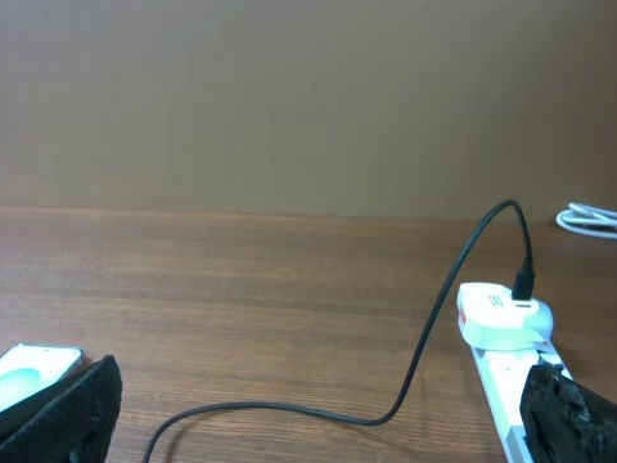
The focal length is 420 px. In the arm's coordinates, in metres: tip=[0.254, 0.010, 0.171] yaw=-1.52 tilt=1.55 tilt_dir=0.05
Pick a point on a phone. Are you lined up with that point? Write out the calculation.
Phone: pixel (4, 383)
Going straight down, the gripper lands: below the picture
Error right in the picture ≈ -0.247 m
Error up in the picture ≈ 0.168 m
Picture right, in the arm's axes = (cos(yaw), sin(yaw)) = (cos(-1.52), sin(-1.52)) = (0.051, -0.999)
Picture up, in the arm's axes = (-sin(yaw), cos(yaw)) = (0.999, 0.051)
Move = error right * picture right + error up * picture up = -0.247 * (0.051, -0.999) + 0.168 * (0.999, 0.051) = (0.155, 0.255) m
Target = tip + move = (0.254, 0.010) + (0.155, 0.255) = (0.409, 0.265) m
Length of the move = sqrt(0.155^2 + 0.255^2) = 0.298 m
Lined up (within 0.02 m)? 0.298 >= 0.02, so no
